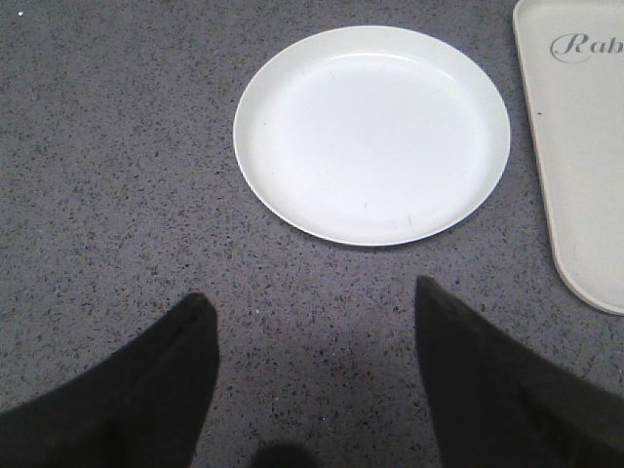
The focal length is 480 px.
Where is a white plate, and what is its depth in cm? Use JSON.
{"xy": [371, 129], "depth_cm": 34.7}
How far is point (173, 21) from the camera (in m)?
0.414
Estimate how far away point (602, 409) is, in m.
0.067
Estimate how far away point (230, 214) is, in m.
0.320
